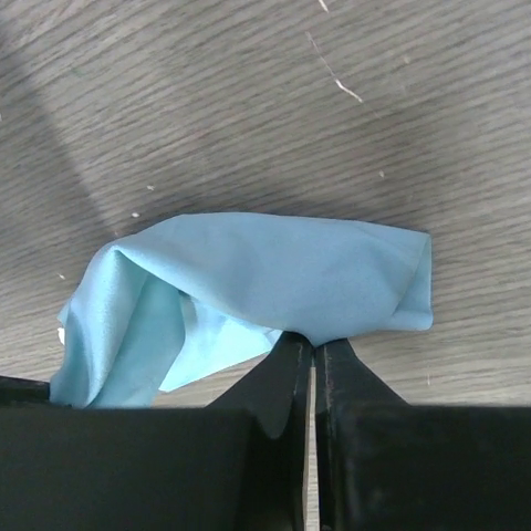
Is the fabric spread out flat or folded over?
It is folded over on itself and a bit rumpled.
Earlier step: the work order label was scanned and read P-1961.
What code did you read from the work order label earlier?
The work order label read P-1961.
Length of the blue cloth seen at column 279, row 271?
around 101 mm
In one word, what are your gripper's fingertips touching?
Cloth
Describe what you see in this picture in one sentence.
A light blue cloth lies on a grey wood-grain surface with the dark tips of a gripper at its lower edge.
